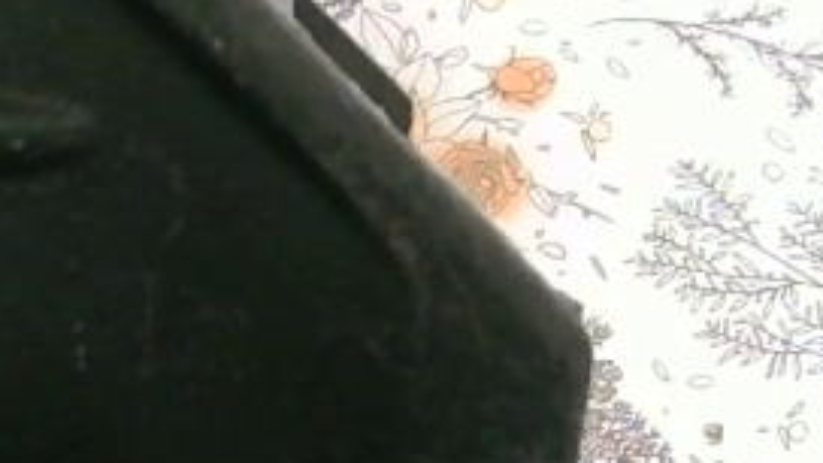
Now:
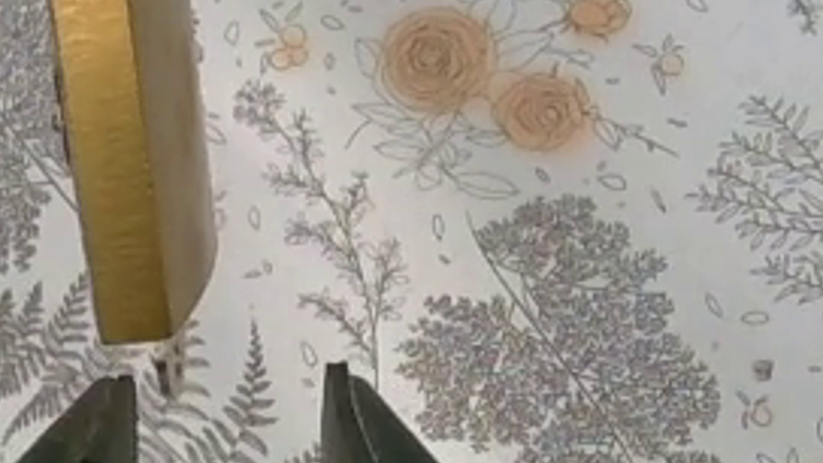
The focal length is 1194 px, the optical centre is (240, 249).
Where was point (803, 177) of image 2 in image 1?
[734, 239]
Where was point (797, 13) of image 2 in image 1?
[714, 78]
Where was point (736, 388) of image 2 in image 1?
[690, 453]
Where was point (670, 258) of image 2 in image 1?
[614, 325]
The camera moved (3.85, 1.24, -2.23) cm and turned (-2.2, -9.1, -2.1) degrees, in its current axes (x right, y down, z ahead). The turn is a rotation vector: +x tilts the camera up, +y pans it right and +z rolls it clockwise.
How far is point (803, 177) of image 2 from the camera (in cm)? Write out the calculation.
Same point in image 1: (734, 239)
Lens distortion: small
Without the rotation = (734, 239) rotated by (2.2, 9.1, 2.1) degrees = (975, 214)
Disparity in x = 975 - 803 = 172 px
Pixels from centre = 975 - 240 = 735 px
Depth = (focal length · move right - pixels from centre · move ahead) / disparity = (1194 · 3.85 - 735 · (-2.23)) / 172 = (4596.9 - (-1639.05)) / 172 = 6235.95 / 172 = 36.3 cm
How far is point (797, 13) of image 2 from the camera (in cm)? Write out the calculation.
Same point in image 1: (714, 78)
Lens distortion: small
Without the rotation = (714, 78) rotated by (2.2, 9.1, 2.1) degrees = (962, 38)
Disparity in x = 962 - 797 = 165 px
Pixels from centre = 962 - 240 = 722 px
Depth = (focal length · move right - pixels from centre · move ahead) / disparity = (1194 · 3.85 - 722 · (-2.23)) / 165 = (4596.9 - (-1610.06)) / 165 = 6206.96 / 165 = 37.6 cm
